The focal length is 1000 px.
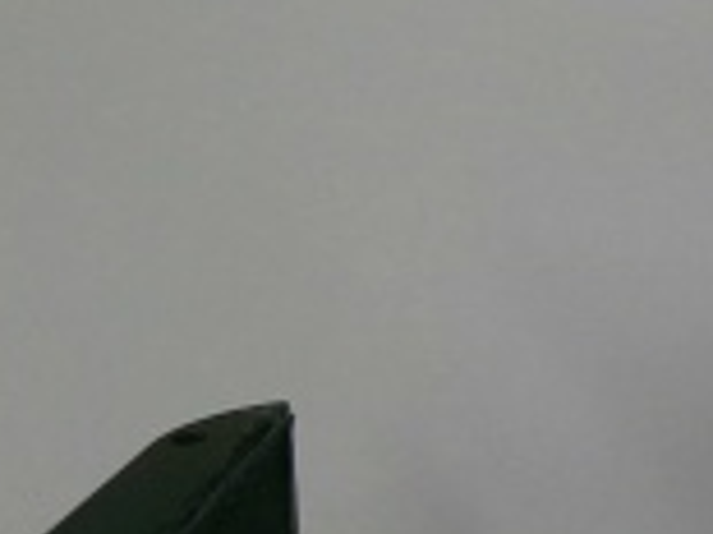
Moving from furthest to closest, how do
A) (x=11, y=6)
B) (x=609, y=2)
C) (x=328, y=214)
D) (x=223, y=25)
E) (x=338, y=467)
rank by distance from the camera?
(x=11, y=6) > (x=223, y=25) > (x=609, y=2) > (x=328, y=214) > (x=338, y=467)

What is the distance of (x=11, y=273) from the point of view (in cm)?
21.9

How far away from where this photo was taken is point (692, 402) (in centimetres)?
15.8

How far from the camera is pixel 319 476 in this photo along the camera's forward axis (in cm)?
16.7

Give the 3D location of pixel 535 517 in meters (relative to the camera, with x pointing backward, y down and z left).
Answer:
(-0.151, 0.039, -0.027)

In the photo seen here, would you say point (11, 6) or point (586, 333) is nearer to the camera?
point (586, 333)

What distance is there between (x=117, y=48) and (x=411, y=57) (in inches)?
2.92

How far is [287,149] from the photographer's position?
0.227 meters

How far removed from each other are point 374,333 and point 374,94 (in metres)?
0.070

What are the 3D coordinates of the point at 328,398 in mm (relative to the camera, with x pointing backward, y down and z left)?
(-177, 23, 4)

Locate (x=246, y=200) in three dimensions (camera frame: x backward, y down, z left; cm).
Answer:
(-21.8, -1.3, 2.1)

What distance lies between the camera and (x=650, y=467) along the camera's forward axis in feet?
0.497

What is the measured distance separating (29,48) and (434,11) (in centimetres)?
10.0

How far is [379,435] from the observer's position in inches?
6.66

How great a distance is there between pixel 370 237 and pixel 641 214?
0.053 m

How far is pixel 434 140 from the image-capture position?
218 millimetres

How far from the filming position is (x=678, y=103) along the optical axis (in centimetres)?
21.0

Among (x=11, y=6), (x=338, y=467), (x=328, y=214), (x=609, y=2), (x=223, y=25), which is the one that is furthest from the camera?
(x=11, y=6)

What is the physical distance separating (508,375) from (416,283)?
29 millimetres

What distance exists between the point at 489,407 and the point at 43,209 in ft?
0.367

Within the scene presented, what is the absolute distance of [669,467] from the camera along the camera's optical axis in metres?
0.151

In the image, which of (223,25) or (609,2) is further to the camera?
(223,25)

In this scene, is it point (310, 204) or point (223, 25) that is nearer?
point (310, 204)
